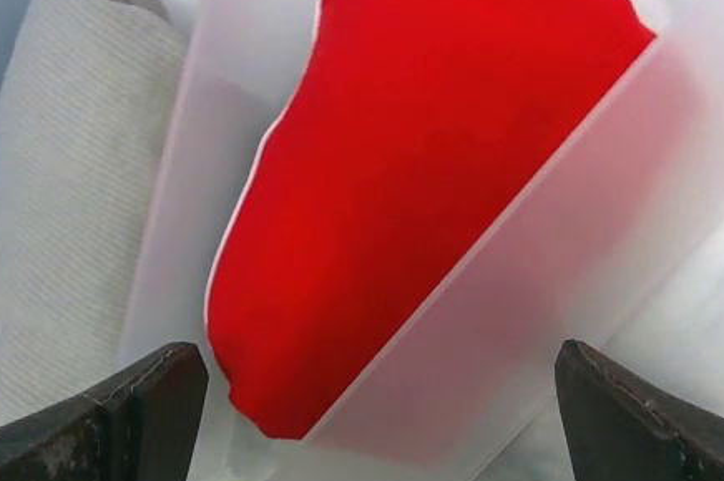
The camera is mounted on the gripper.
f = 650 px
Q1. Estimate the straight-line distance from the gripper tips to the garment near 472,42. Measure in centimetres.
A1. 7.2 cm

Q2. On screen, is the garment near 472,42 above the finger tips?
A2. yes

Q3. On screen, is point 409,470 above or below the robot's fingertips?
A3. below

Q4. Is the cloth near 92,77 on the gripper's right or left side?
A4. left

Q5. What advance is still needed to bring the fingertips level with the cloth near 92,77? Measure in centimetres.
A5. 6.3 cm

